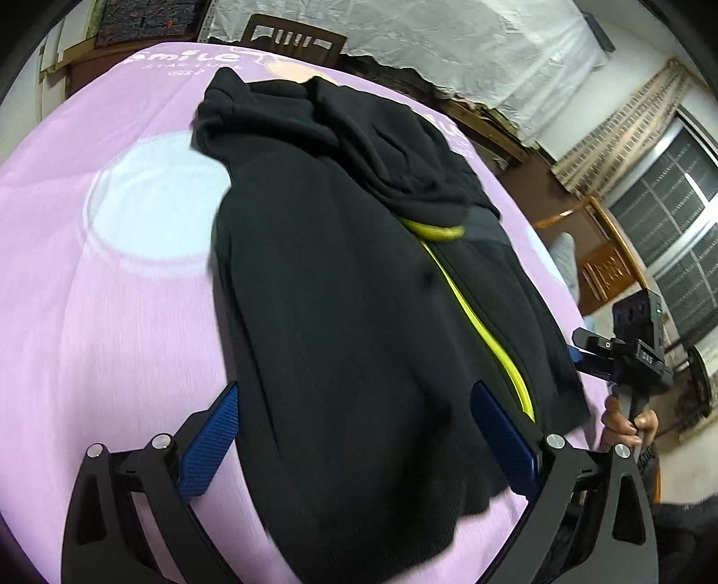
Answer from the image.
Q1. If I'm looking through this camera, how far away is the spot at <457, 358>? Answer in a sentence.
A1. That's 14.6 cm.

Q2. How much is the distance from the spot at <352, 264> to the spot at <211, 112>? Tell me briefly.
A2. About 19.1 cm.

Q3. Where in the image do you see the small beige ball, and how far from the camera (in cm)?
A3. There isn't a small beige ball in this view.

